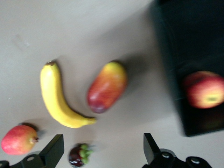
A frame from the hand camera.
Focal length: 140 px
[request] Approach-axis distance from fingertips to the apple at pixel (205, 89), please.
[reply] 3.2 in
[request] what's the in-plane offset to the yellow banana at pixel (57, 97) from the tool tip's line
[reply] Left by 4.6 in, then up by 0.8 in
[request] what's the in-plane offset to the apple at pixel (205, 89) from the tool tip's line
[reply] Right by 6.9 in, then up by 1.9 in
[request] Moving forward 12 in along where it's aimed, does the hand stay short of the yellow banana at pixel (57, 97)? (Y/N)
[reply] N
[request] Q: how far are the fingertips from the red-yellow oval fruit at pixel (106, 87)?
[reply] 4.3 in
